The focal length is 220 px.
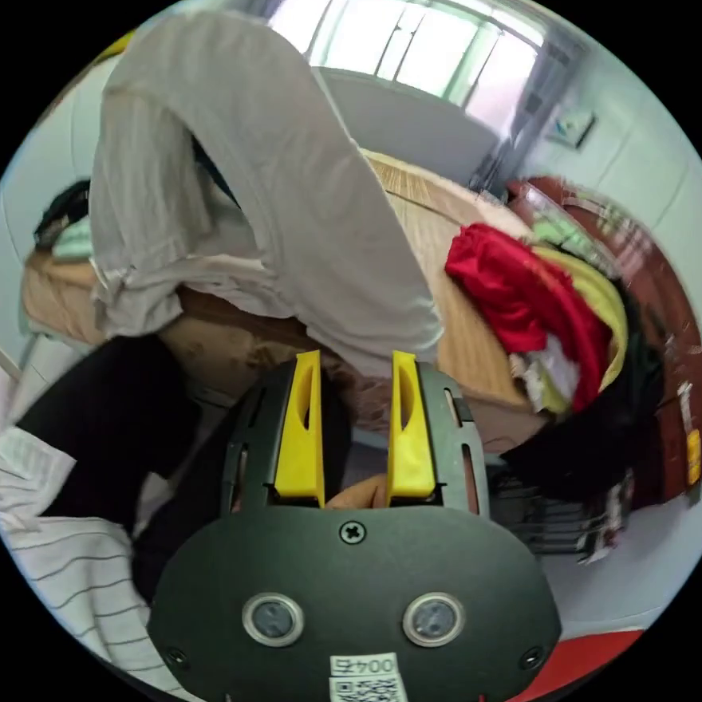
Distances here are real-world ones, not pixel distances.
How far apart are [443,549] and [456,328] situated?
0.420 meters

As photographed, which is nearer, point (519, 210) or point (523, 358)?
point (523, 358)

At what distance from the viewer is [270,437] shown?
2.90 inches

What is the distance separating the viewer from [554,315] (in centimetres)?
35.5

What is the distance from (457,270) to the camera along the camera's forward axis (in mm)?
479

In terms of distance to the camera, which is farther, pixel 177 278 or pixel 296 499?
pixel 177 278

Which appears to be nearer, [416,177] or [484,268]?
[484,268]

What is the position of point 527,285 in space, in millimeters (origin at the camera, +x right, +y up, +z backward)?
(389, 152, -393)

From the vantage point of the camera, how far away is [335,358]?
30.1cm

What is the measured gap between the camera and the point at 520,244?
0.431 metres

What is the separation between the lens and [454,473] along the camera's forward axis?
6.0 cm

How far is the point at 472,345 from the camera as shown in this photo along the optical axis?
1.279 ft

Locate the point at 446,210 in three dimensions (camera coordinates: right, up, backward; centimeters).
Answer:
(40.9, 62.0, -82.1)

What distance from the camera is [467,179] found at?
1.751 metres

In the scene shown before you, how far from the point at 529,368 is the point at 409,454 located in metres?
0.478

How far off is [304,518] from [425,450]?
0.145 feet

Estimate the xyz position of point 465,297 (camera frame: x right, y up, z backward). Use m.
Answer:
(0.265, 0.128, -0.475)

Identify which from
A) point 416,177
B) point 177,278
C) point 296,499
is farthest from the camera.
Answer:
point 416,177

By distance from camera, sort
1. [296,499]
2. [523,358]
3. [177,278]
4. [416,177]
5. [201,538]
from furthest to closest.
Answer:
1. [416,177]
2. [523,358]
3. [177,278]
4. [296,499]
5. [201,538]

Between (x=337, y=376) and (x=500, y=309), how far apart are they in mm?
397

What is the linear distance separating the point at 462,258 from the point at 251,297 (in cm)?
47.6

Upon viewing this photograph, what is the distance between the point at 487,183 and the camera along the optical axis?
5.497 feet

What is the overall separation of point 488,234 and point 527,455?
58.2 cm
